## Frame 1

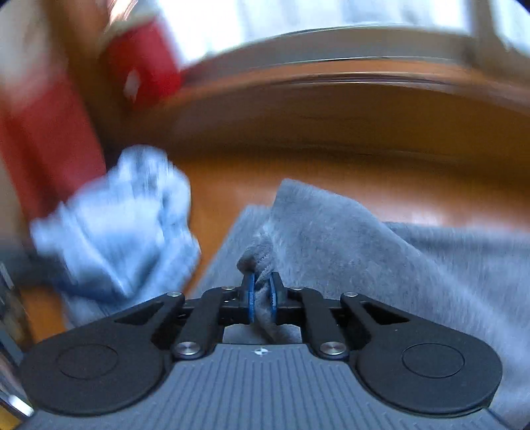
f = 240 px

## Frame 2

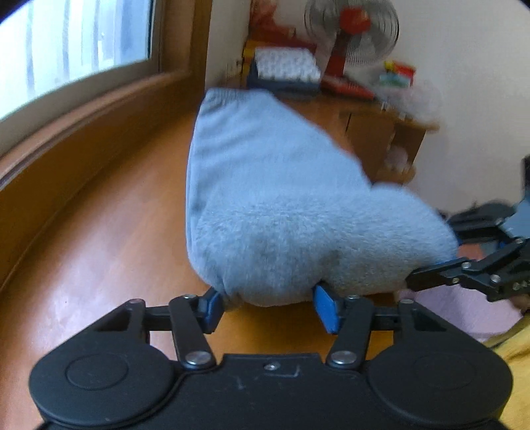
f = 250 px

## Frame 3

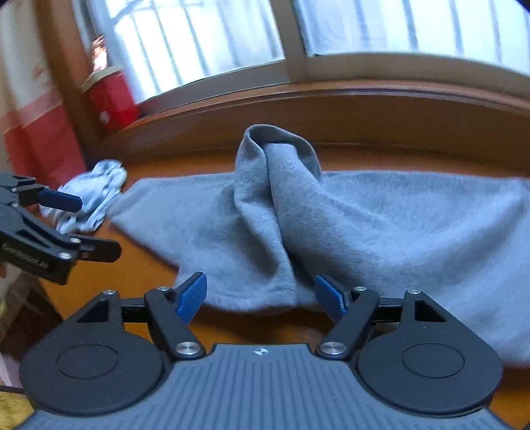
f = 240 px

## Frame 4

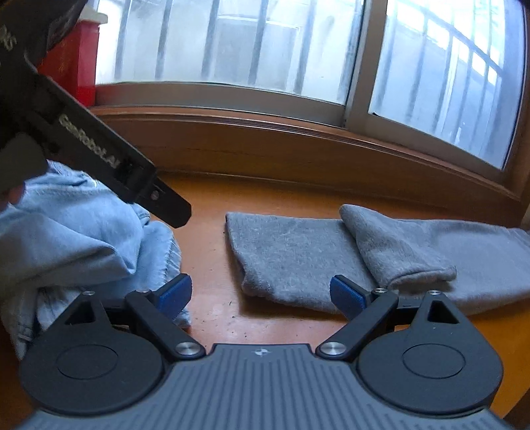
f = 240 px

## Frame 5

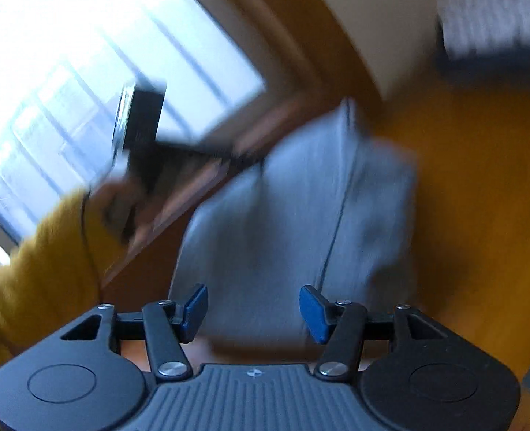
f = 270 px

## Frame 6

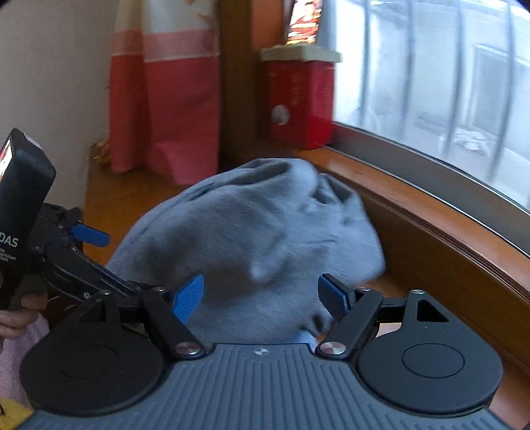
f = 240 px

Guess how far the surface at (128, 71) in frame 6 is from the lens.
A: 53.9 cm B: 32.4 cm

A

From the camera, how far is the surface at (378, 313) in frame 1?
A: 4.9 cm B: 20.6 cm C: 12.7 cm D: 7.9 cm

D

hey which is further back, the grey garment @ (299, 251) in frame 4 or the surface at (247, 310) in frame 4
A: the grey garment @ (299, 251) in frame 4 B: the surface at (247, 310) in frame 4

A

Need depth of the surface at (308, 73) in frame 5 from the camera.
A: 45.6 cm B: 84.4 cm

A

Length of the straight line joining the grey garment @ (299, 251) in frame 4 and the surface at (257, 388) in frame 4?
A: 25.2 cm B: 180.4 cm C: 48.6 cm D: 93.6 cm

A

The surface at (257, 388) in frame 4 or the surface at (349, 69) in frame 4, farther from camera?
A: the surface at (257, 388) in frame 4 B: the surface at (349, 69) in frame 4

B

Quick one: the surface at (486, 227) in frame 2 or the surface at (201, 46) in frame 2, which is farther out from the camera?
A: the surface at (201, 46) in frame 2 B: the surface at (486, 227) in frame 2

A

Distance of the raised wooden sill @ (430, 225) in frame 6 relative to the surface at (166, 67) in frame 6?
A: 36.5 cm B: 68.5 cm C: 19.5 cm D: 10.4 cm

B

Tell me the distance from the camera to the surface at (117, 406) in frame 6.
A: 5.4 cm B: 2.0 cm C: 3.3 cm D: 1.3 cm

C

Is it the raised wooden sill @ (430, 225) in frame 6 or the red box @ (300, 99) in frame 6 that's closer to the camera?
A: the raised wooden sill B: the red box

A

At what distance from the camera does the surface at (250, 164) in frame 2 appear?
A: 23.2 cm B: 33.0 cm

B

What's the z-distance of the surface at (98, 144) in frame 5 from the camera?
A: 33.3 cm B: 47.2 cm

B

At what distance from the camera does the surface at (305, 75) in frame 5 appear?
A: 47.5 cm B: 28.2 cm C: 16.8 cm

A

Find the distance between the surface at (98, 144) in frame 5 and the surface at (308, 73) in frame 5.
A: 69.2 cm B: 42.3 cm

B

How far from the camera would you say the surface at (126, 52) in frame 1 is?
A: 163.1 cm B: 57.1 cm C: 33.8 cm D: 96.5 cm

C

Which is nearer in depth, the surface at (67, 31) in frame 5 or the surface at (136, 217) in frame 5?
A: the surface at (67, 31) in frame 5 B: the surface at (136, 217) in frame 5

B

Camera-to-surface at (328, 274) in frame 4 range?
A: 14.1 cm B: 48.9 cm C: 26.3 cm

C

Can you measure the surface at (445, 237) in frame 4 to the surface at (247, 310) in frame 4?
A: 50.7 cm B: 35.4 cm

B

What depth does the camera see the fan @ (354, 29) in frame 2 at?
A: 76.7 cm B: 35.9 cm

A

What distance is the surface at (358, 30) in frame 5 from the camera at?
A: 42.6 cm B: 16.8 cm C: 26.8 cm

A

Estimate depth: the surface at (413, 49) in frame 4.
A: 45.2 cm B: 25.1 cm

A

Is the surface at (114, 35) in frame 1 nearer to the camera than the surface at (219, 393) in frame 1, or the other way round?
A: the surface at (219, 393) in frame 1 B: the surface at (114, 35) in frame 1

A

